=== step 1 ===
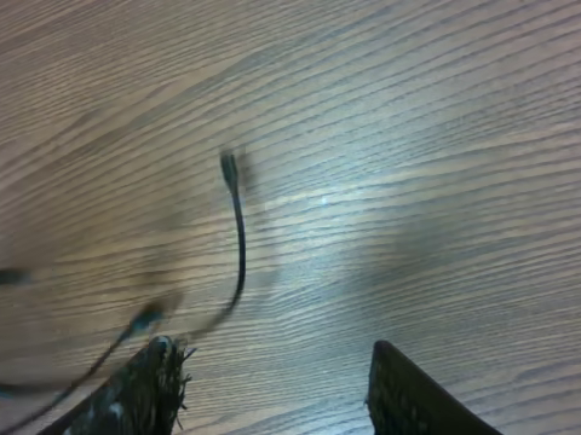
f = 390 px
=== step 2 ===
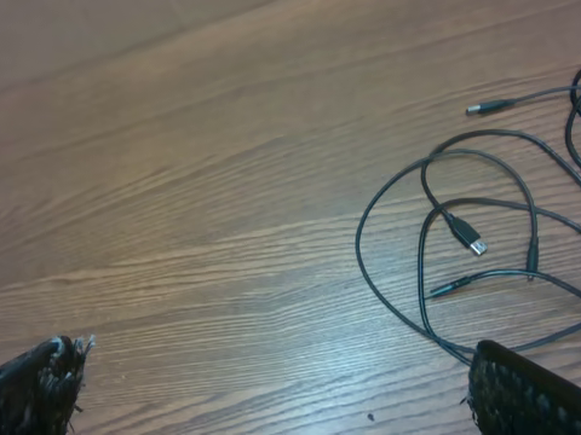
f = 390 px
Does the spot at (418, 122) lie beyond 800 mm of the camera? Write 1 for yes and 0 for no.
0
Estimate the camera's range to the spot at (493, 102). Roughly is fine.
429 mm
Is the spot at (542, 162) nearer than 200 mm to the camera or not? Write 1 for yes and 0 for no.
0
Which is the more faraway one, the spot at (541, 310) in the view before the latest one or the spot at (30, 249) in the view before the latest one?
the spot at (30, 249) in the view before the latest one
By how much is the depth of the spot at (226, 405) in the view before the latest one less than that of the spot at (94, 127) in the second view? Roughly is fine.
255 mm
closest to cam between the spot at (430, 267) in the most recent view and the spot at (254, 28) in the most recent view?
the spot at (430, 267) in the most recent view
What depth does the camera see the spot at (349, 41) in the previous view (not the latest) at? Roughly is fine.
302 mm
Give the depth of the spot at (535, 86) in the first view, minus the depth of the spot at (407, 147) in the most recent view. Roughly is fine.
-167 mm
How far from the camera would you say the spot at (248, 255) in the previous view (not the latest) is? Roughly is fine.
319 mm
